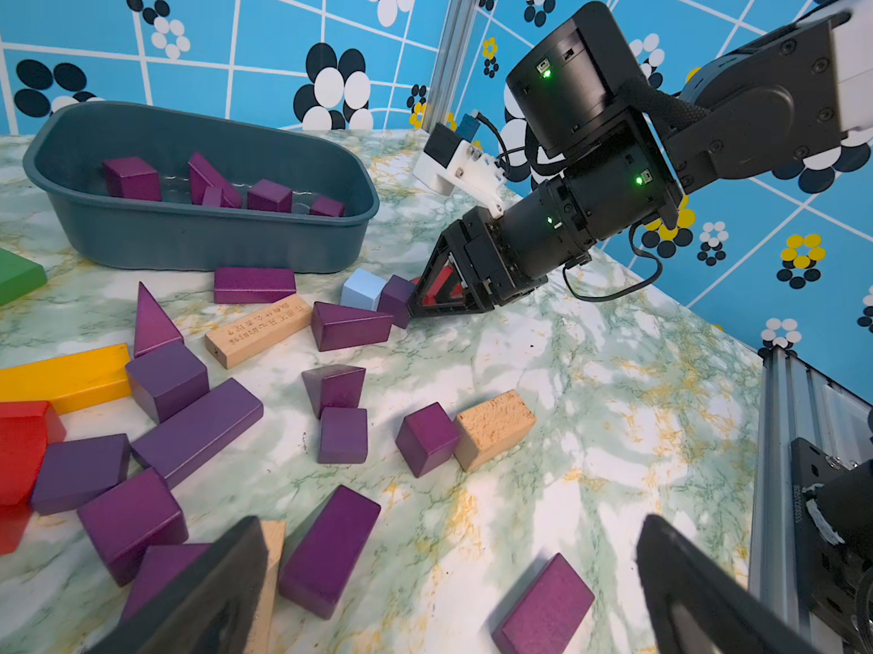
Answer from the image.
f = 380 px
Is the claw currently positioned left of the purple bar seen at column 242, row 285?
(a) No (b) Yes
a
From the camera's viewpoint, is the gripper to the left of the small purple brick seen at column 132, row 518?
(a) Yes (b) No
b
Along the camera's depth axis, is the small purple brick seen at column 132, row 518 closer or farther than the purple bar?
(a) farther (b) closer
b
To head to the purple bar, should the small purple brick seen at column 132, row 518 move down or up in the image?
(a) up (b) down
a
